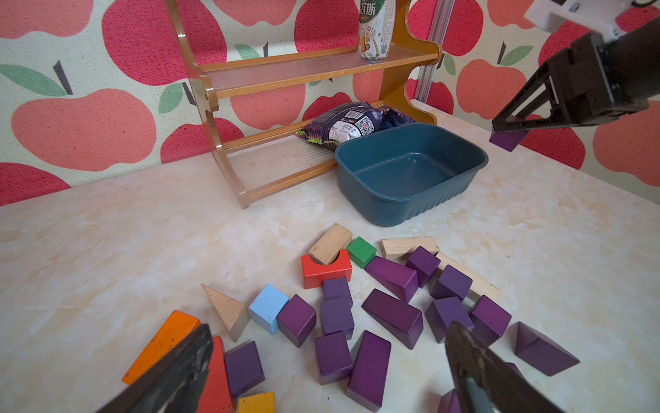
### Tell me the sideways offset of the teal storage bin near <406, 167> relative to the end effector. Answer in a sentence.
The lateral move that lines the hand up with the teal storage bin near <406, 167> is 16.2 cm to the right.

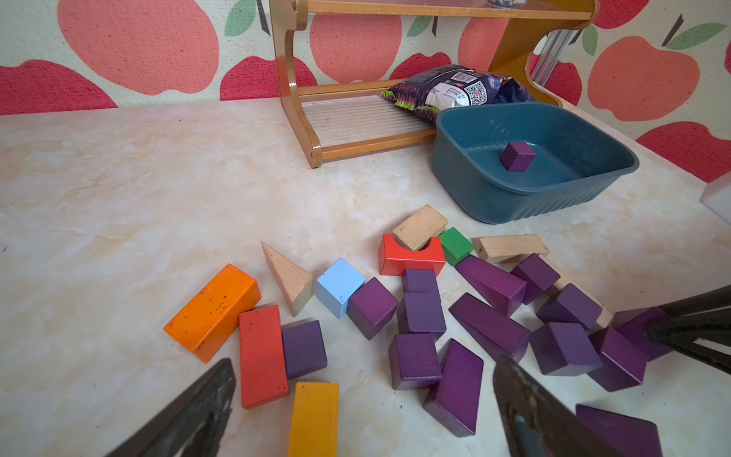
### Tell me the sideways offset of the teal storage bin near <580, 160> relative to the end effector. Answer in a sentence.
The lateral move that lines the hand up with the teal storage bin near <580, 160> is 31.4 cm to the right.

